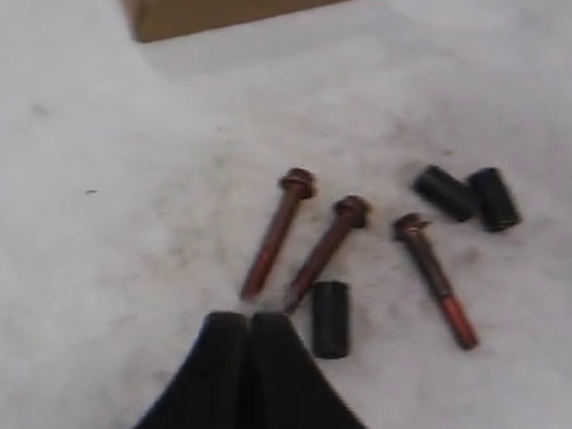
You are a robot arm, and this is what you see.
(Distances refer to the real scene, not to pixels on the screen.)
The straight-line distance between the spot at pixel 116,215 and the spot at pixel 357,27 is 20 cm.
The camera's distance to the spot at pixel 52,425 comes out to 29 cm.
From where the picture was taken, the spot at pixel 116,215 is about 34 cm away.
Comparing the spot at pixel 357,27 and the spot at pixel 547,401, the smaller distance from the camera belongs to the spot at pixel 547,401.
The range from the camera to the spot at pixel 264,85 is 40 cm.
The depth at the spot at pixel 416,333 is 36 cm.
